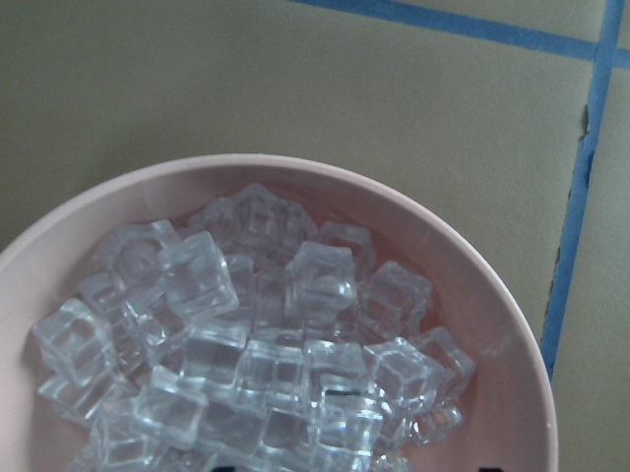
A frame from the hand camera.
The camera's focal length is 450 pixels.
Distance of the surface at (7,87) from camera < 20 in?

Yes.

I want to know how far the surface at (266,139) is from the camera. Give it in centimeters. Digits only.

23.3

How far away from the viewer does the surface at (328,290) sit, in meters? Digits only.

0.173

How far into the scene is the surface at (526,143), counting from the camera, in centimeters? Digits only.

24.1

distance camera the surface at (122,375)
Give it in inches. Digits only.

7.3

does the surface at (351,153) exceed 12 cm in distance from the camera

Yes.

